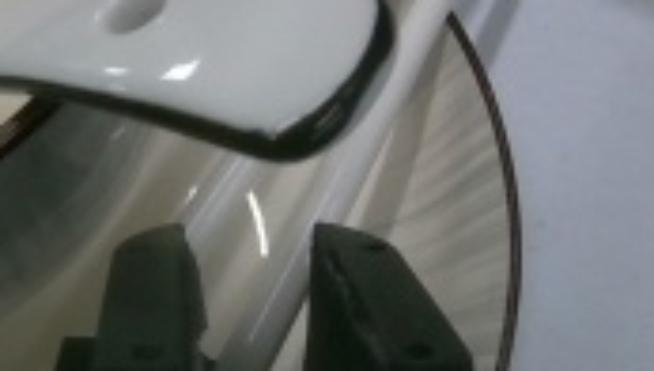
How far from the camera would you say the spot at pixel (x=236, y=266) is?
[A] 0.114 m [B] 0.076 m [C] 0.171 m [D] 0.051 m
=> [A] 0.114 m
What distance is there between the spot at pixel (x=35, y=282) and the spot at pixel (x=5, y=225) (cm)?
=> 1.4 cm.
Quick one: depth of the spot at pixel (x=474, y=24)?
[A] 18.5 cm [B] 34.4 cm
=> [A] 18.5 cm
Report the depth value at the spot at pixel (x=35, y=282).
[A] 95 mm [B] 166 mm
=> [A] 95 mm
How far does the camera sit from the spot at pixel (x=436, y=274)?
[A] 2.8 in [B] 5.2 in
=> [B] 5.2 in
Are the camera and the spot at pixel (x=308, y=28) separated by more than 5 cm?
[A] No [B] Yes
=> [B] Yes
